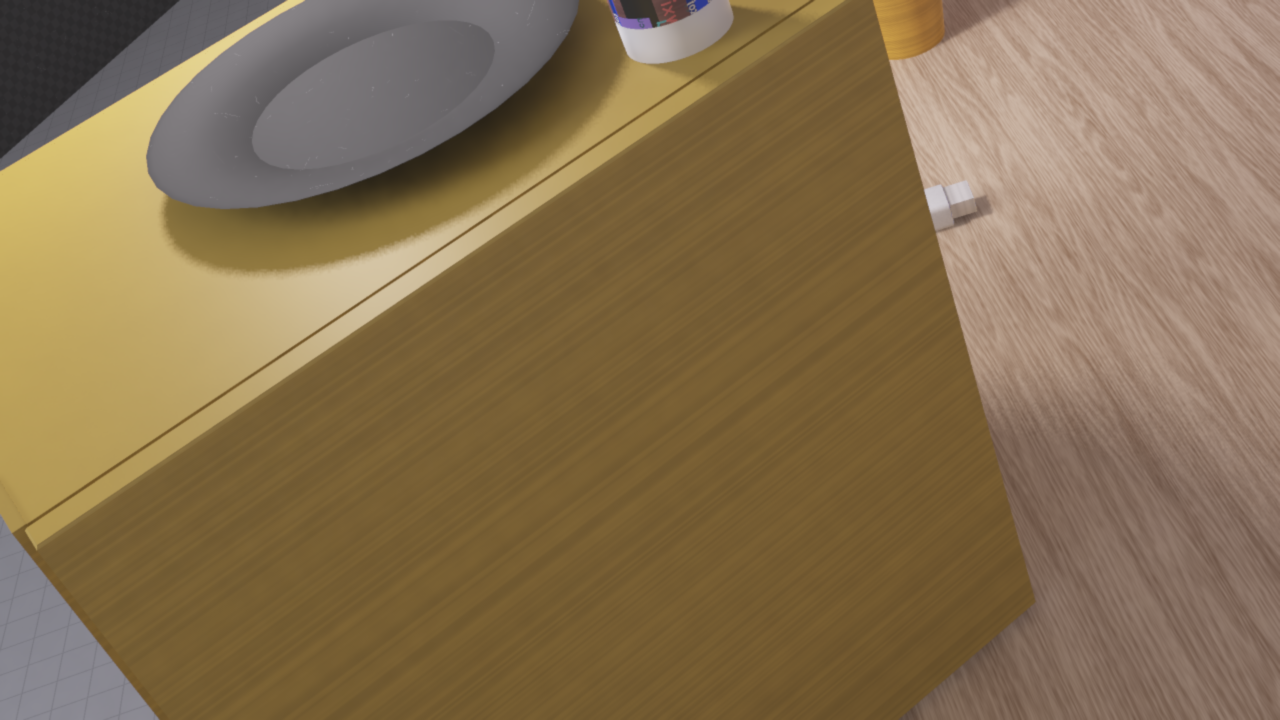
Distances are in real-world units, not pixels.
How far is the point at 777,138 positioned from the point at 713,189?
3.2cm

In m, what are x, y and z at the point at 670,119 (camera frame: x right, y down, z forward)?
(0.011, -0.085, 0.587)

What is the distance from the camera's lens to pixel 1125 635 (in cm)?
78.9

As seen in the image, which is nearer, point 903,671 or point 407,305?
point 407,305

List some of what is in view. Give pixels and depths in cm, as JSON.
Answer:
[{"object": "plate", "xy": [345, 94], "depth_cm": 68.1}]

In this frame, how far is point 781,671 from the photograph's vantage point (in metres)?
0.730

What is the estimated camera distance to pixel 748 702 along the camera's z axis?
726mm

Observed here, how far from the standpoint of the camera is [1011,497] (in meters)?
0.880

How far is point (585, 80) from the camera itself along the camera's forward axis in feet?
2.068

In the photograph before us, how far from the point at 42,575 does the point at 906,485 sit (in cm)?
181.6

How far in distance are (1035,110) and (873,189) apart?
1.769 feet

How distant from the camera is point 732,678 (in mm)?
714

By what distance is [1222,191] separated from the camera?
1017 millimetres

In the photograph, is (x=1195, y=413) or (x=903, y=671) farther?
(x=1195, y=413)

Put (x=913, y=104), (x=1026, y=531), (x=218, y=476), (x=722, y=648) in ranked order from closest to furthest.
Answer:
(x=218, y=476)
(x=722, y=648)
(x=1026, y=531)
(x=913, y=104)

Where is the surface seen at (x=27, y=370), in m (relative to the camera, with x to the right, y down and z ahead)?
(-0.221, 0.004, 0.600)

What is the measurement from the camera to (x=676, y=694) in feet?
2.290

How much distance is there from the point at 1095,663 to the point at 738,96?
0.350 meters
